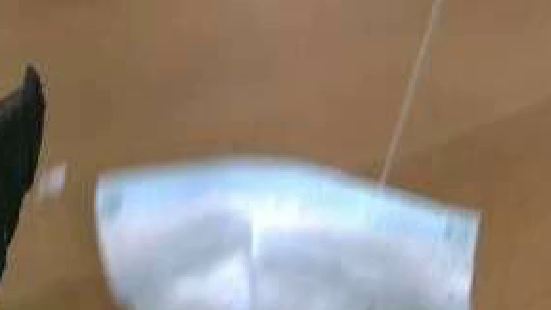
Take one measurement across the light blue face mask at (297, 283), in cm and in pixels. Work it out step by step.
Actual span ~ 15.4 cm
Edges: (113, 292), (470, 276)
Span in the image = sqrt((470 - 113)**2 + (292 - 276)**2) = 357 px
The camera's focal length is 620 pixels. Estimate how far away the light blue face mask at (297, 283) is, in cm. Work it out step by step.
Depth = focal length * actual span / span in the image = 620 * 15.4 / 357 = 26.7 cm
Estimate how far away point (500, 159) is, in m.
0.319
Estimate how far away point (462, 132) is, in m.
0.329
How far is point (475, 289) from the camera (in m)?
0.282
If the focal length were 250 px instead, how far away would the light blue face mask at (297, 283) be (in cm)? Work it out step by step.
Depth = focal length * actual span / span in the image = 250 * 15.4 / 357 = 10.8 cm
